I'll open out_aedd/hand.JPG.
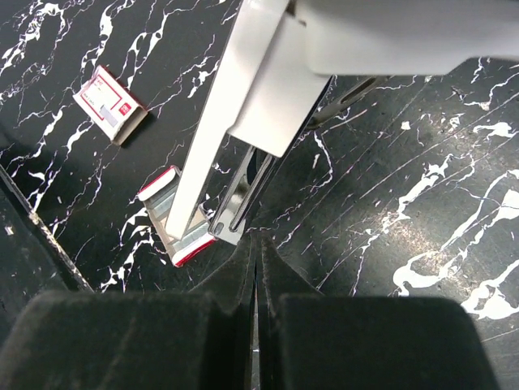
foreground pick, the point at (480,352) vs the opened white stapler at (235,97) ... point at (480,352)
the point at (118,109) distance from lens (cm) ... 27.0
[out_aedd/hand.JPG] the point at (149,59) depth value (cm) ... 28.6
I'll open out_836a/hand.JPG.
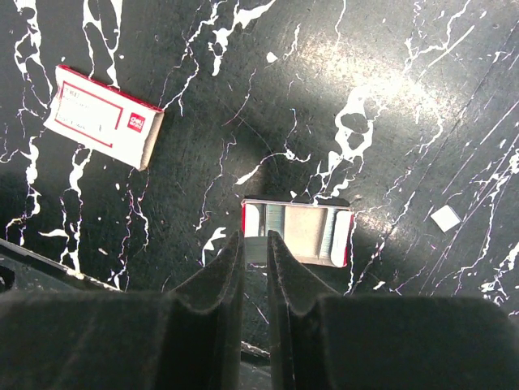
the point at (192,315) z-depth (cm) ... 4.1
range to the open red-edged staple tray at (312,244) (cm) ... 21.2
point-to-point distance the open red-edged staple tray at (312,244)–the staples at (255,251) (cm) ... 6.5
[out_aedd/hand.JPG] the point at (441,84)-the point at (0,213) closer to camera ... point at (441,84)
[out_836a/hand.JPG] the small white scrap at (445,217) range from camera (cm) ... 19.9
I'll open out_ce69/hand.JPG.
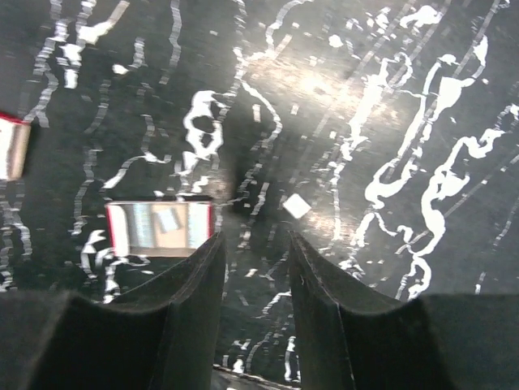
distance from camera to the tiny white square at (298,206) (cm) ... 22.3
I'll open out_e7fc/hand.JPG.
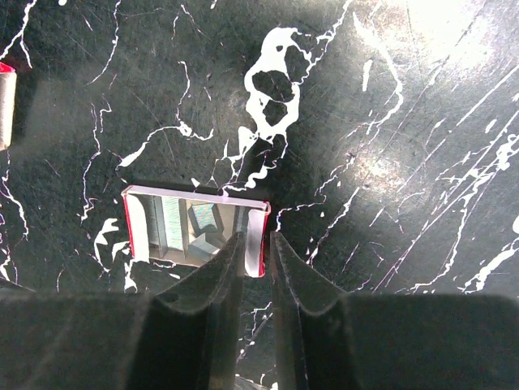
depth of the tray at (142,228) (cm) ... 15.4
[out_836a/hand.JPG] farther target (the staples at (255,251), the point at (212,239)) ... point at (212,239)
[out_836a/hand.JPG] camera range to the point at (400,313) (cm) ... 3.2
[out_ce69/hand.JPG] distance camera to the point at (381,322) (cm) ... 4.3
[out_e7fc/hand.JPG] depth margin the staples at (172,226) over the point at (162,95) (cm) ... 2.3
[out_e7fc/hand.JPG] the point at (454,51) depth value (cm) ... 11.2
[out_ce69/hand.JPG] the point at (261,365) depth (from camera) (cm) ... 25.9
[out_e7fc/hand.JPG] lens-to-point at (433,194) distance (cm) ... 13.7
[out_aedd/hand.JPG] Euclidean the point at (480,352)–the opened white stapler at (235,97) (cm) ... 7.6
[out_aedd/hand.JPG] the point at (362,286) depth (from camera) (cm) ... 20.8
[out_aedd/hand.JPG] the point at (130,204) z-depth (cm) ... 26.7
